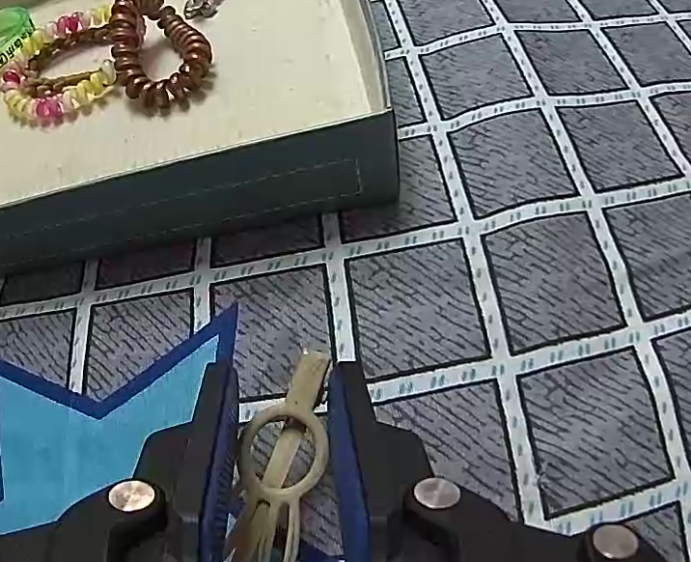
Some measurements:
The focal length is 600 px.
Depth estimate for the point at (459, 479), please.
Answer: 5.2in
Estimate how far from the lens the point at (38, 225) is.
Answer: 6.3in
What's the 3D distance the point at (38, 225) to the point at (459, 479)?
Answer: 5.4in
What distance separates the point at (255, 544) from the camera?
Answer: 4.6in
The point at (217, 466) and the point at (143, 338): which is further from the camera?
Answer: The point at (143, 338)
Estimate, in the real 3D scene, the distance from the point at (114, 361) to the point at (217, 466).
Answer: 3.4in
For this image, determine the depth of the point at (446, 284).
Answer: 6.3in
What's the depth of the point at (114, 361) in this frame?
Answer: 6.3in
